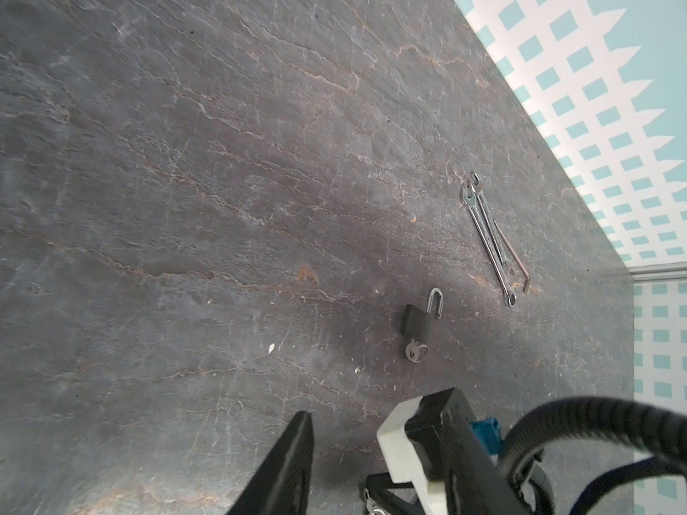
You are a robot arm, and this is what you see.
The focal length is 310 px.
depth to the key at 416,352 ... 30.5 centimeters
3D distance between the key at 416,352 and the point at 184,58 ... 30.0 centimeters
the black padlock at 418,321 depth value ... 30.8 centimeters
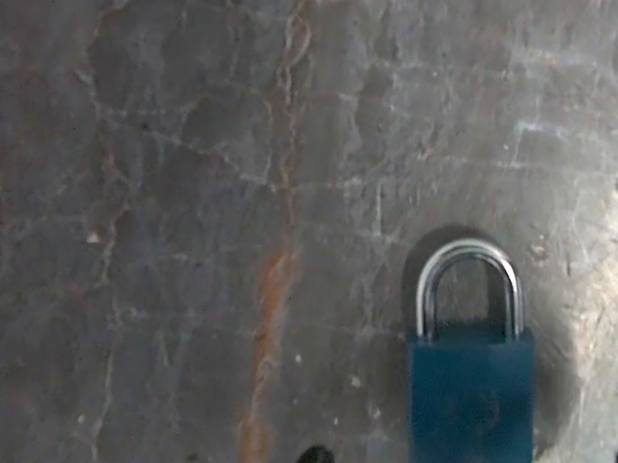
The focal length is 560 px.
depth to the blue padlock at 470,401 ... 10.4 centimeters
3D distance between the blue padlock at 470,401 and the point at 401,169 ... 4.4 centimeters
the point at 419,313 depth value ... 11.2 centimeters
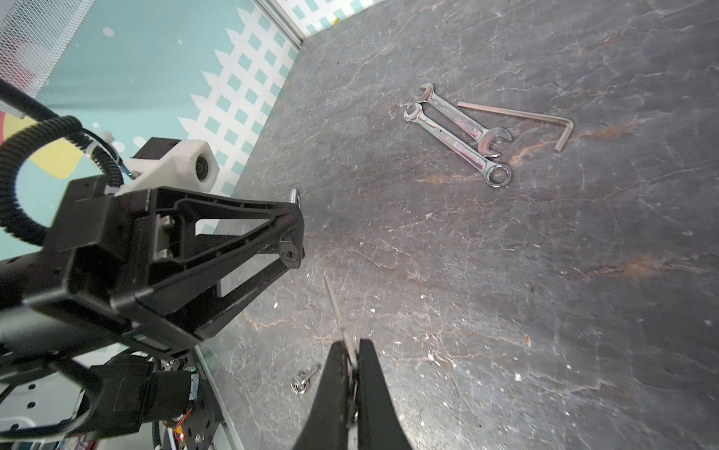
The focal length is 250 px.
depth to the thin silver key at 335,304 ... 29.1 centimeters
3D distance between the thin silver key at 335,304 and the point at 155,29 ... 66.4 centimeters
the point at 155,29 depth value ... 53.6 centimeters
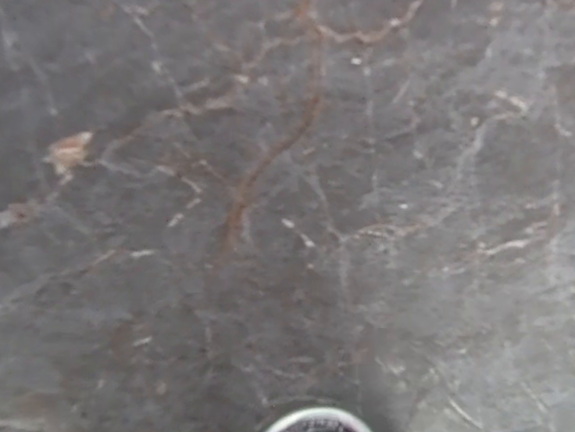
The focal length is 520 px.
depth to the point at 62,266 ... 9.0 centimeters
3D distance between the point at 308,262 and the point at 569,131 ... 5.5 centimeters
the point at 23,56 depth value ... 8.9 centimeters
